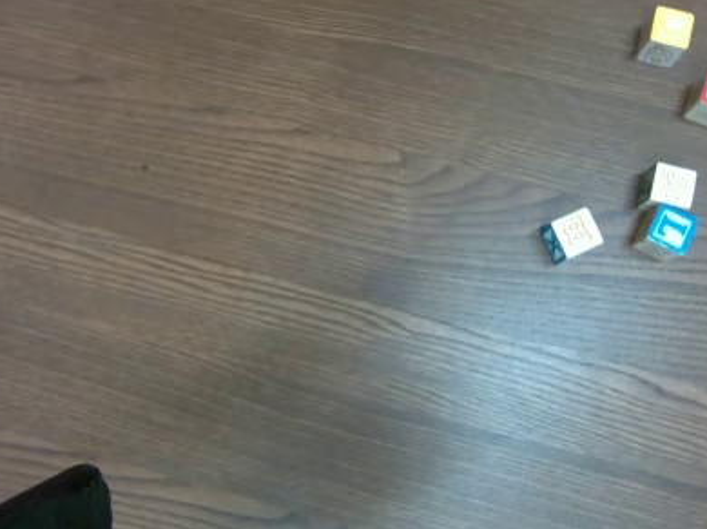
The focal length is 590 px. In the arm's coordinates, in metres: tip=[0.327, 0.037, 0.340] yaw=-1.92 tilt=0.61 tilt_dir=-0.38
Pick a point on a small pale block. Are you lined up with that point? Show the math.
Small pale block: at (570, 236)
Going straight down, the gripper lands at: (395, 409)
Gap right in the picture ≈ 0.126 m
Gap up in the picture ≈ 0.126 m
Picture right, in the arm's axes = (cos(yaw), sin(yaw)) = (cos(-1.92), sin(-1.92)) = (-0.342, -0.940)
Picture up, in the arm's axes = (-sin(yaw), cos(yaw)) = (0.940, -0.342)
Move = gap right × picture right + gap up × picture up = 0.126 × (-0.342, -0.940) + 0.126 × (0.940, -0.342) = (0.075, -0.162) m
Goal = tip + move = (0.327, 0.037) + (0.075, -0.162) = (0.402, -0.125) m
Distance to move = √(0.075² + (-0.162)²) = 0.179 m
Lined up (within 0.02 m)? 0.179 ≥ 0.02, so no
